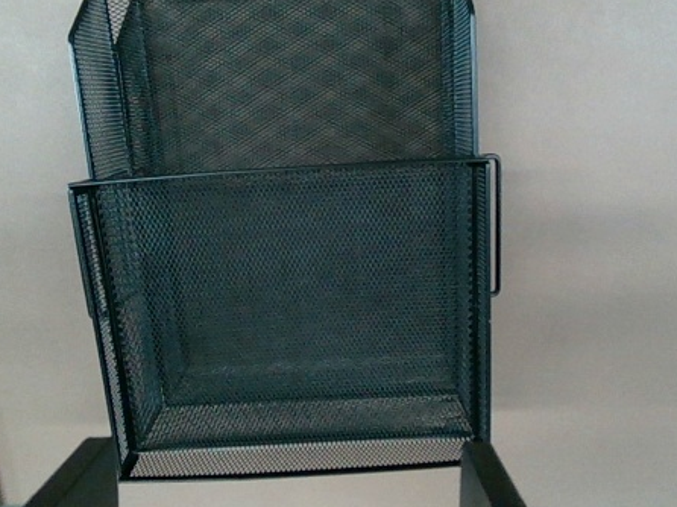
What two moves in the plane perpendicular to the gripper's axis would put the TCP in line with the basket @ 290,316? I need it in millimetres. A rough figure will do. 23 millimeters left and 46 millimeters down
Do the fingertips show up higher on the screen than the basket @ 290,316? no
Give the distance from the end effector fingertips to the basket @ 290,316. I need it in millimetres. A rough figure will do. 352 millimeters
